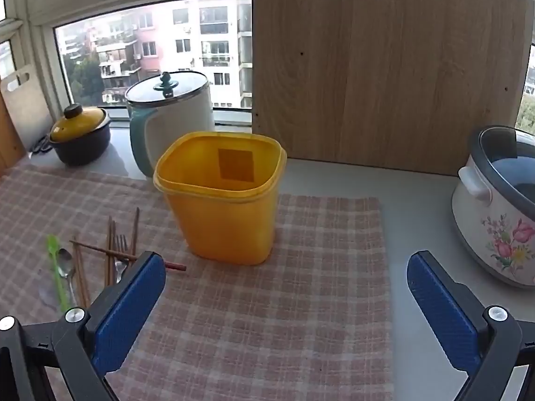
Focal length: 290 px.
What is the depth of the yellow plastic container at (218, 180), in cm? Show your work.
Actual span ≈ 17.0 cm
Opposite edges: (205, 257), (225, 132)
Apparent span = √((225 − 205)² + (257 − 132)²) = 127 px
Distance from the camera = focal length × actual span / apparent span = 290 × 17.0 / 127 = 38.8 cm
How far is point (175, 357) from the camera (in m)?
0.255
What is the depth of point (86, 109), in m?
0.547
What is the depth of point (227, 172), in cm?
39.8
